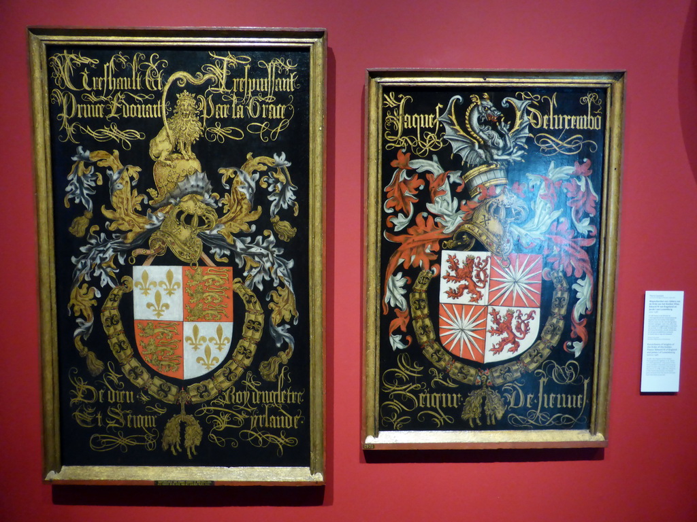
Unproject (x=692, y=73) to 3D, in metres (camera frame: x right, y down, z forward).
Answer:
(1.07, -0.58, 1.37)

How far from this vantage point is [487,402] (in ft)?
4.62

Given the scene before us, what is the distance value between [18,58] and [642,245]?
2.02m

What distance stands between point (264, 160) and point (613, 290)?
115 centimetres

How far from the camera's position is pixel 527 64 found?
53.2 inches

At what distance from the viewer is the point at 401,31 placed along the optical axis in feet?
4.39

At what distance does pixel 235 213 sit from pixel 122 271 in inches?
15.4

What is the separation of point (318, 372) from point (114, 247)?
0.73m

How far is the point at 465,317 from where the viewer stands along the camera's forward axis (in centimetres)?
138

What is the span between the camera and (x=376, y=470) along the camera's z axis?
143 cm

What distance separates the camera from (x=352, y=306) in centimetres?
140

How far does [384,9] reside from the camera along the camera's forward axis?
1336 mm

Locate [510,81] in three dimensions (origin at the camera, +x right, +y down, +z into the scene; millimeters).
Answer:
(485, -537, 1321)

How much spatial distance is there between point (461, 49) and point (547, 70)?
0.26 metres

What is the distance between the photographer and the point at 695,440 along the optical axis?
1458 millimetres

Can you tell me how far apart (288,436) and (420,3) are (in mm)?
1396

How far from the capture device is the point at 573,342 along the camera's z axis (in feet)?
4.60

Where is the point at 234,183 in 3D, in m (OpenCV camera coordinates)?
(-0.34, -0.23, 1.34)
